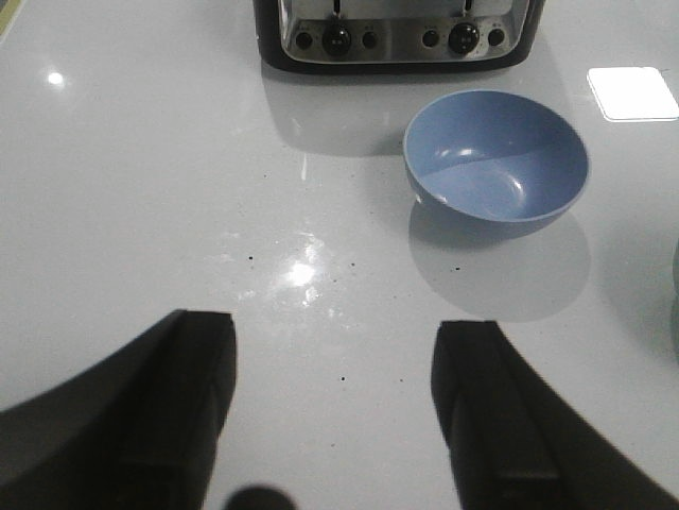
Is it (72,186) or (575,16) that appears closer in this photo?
(72,186)

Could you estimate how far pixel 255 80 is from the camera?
1.712ft

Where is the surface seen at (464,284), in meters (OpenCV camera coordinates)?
(0.091, 0.039, 0.384)

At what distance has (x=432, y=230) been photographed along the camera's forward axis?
0.413 metres

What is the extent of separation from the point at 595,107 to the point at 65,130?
19.46 inches

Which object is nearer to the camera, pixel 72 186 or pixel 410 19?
pixel 72 186

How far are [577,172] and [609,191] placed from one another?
7.4 cm

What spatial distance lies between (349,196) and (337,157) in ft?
0.146

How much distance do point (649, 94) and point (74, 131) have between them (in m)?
0.543

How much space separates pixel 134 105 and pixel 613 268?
1.447 feet

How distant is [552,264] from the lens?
394mm

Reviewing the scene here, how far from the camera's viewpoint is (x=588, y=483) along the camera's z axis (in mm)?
69

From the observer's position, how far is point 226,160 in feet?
1.502

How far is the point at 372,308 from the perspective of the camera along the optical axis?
371 millimetres

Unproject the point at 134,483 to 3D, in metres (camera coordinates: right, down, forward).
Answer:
(-0.030, 0.036, 0.076)

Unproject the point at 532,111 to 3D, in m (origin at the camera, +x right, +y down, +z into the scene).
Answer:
(0.154, -0.096, 0.420)

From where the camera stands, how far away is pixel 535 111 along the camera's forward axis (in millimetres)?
419

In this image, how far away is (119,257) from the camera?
0.399 metres

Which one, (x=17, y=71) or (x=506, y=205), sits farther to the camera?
(x=17, y=71)

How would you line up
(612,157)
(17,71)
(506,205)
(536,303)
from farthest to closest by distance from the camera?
(17,71)
(612,157)
(506,205)
(536,303)

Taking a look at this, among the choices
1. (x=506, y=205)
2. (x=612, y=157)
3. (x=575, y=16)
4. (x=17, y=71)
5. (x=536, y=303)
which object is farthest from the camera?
(x=575, y=16)

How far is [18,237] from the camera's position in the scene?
0.410 m

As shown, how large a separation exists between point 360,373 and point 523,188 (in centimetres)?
20.8
